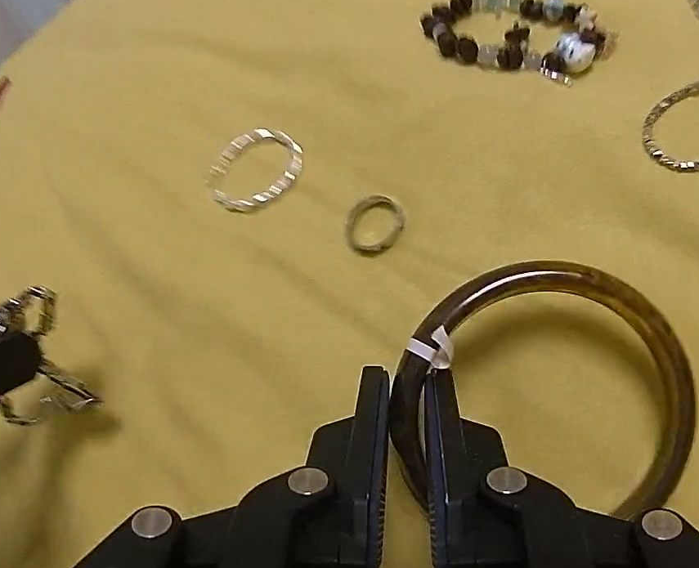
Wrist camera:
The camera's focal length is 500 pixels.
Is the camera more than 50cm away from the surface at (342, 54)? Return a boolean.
False
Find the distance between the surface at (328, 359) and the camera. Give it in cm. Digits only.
15.3
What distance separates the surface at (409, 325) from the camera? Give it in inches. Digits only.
5.8
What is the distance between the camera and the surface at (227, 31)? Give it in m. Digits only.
0.267
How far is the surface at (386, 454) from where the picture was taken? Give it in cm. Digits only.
9.5
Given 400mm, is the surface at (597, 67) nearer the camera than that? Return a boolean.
True
